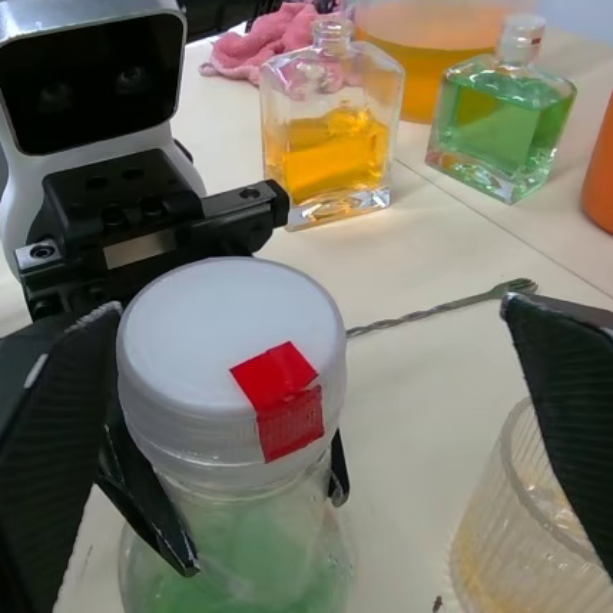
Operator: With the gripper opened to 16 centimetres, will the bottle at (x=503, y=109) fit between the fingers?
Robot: Yep.
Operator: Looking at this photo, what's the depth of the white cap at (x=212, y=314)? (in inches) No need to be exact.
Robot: About 4 inches from the camera.
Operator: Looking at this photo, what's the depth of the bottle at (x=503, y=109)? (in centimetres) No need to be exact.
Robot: About 42 centimetres.
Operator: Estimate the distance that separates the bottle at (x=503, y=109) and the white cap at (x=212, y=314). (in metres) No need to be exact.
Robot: Roughly 0.40 metres.
